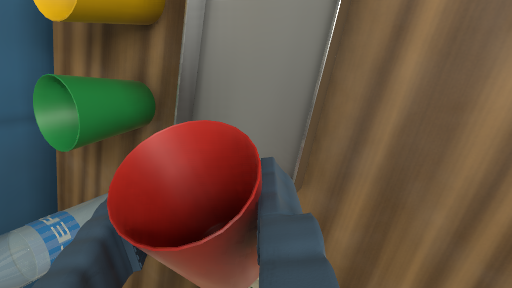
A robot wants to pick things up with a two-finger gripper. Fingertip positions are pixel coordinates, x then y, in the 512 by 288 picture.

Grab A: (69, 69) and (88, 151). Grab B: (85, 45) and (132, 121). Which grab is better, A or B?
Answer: A

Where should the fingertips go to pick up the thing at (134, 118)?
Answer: [[75, 65], [95, 152]]

